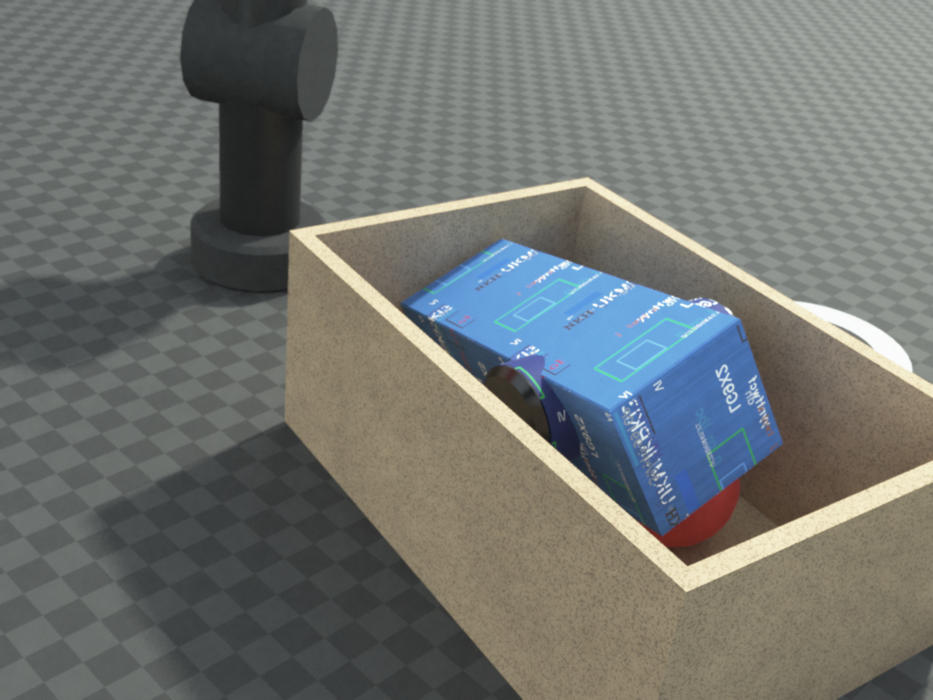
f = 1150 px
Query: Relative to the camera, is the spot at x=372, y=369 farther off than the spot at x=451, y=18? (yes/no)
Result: no
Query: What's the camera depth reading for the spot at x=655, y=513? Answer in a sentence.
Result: I'd estimate 491 millimetres.
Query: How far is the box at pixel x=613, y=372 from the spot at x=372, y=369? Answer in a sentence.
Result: It's about 123 millimetres.
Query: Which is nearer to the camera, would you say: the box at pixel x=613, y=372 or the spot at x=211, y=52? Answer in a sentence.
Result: The closer one is the box at pixel x=613, y=372.
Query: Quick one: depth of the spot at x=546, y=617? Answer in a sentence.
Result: I'd say 467 millimetres.
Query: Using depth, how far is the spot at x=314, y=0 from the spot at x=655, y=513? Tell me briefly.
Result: Around 1090 millimetres, point to point.
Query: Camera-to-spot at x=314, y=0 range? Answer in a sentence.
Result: Its depth is about 1421 millimetres.
